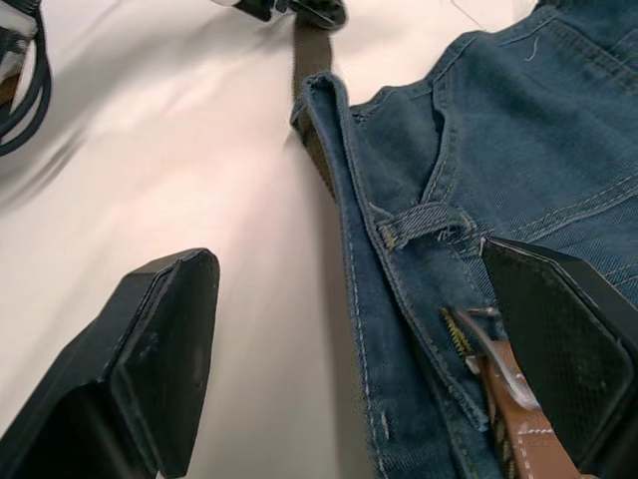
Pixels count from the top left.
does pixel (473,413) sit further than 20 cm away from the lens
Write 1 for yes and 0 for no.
0
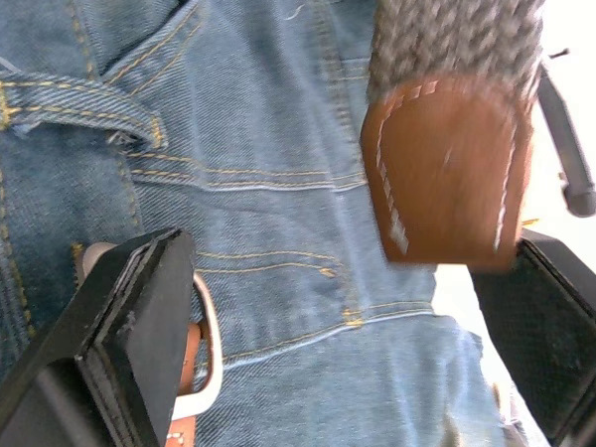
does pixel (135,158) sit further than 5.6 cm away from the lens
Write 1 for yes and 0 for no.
1
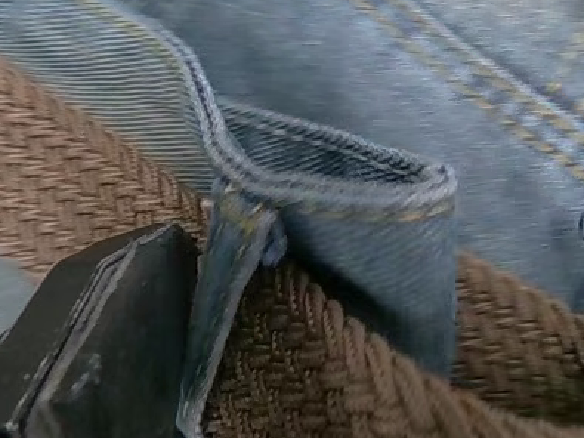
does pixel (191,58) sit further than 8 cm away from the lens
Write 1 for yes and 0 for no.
1
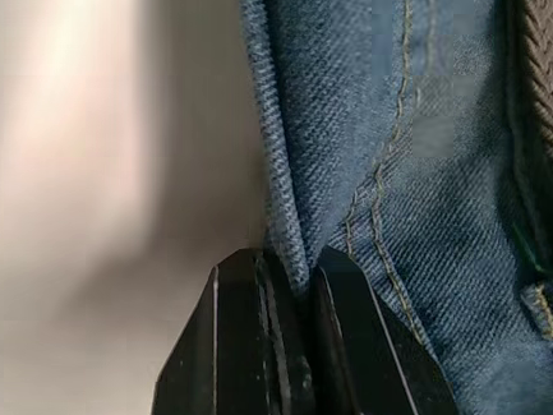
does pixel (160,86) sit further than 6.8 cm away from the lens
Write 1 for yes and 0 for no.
1
